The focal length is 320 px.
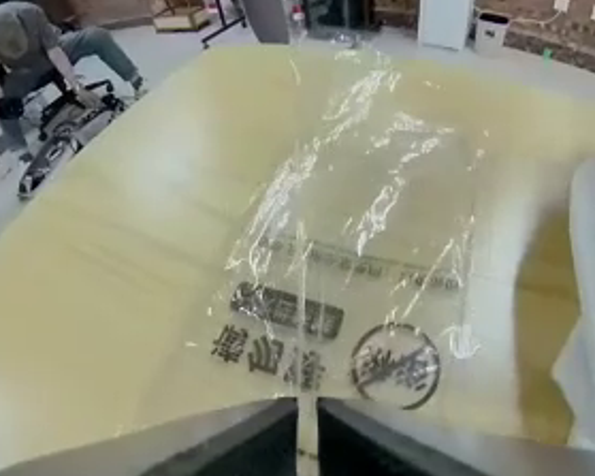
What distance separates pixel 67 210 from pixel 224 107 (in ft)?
0.514

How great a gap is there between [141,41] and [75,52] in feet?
5.231

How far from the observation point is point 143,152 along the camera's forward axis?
9.83 inches

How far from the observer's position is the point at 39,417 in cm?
13.4

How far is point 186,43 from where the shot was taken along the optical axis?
2.486m

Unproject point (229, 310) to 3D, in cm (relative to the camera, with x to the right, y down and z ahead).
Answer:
(-3.4, 3.6, 15.7)

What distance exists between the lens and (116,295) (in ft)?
0.567

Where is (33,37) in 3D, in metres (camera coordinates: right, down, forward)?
(-1.446, -1.104, 1.306)

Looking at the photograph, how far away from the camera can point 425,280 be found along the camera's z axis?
15.2cm

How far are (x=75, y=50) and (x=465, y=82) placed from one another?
84.59 inches

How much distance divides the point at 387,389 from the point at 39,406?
7.28 inches

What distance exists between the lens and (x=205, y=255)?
0.589 ft

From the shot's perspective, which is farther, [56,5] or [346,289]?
[56,5]

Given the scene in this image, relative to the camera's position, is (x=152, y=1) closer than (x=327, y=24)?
No

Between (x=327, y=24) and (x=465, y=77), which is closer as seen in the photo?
(x=465, y=77)

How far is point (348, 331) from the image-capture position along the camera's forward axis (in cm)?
14.0

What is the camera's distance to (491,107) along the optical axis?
222 mm

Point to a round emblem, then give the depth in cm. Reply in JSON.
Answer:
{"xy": [393, 363], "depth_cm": 13.5}
